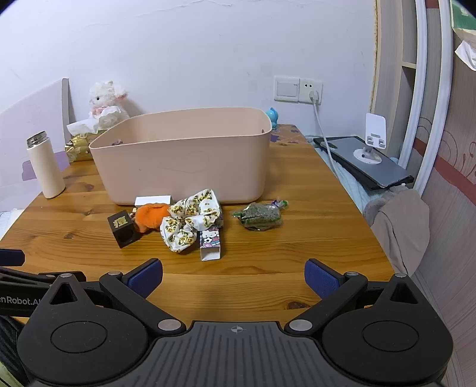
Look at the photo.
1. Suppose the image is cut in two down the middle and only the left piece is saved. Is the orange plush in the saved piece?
Yes.
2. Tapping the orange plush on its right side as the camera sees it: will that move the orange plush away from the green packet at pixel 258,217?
Yes.
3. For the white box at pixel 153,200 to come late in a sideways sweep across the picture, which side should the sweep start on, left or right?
Right.
